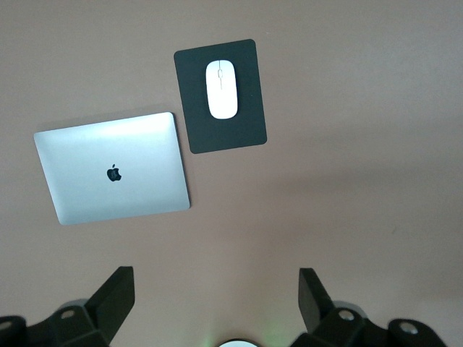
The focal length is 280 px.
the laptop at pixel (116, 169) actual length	30.4 cm.
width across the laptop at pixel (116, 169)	21.0 cm.
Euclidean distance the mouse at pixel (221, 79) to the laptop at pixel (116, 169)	29.1 cm.
